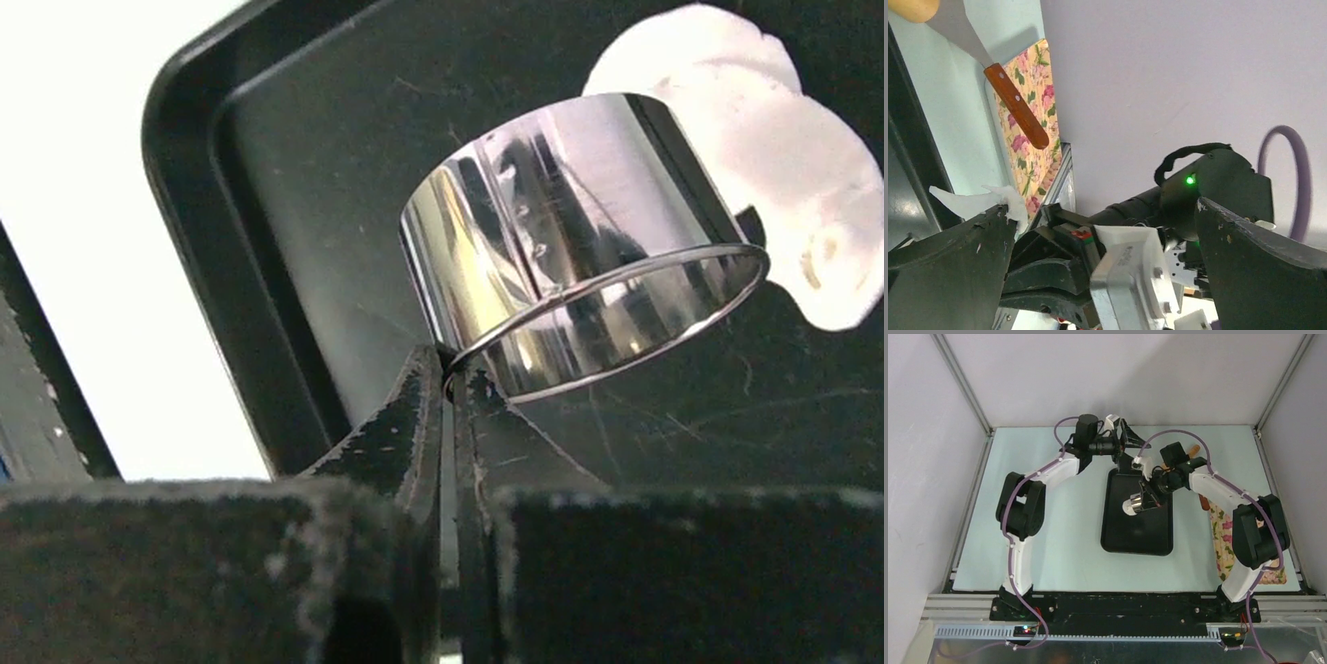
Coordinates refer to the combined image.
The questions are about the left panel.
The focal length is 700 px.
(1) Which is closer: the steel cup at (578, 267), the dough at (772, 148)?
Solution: Comparing how far the steel cup at (578, 267) and the dough at (772, 148) are from the camera, the nearer is the steel cup.
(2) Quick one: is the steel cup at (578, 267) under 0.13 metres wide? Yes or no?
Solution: yes
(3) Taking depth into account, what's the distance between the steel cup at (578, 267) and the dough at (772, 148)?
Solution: The estimated distance from the dough at (772, 148) to the steel cup at (578, 267) is 0.114 metres.
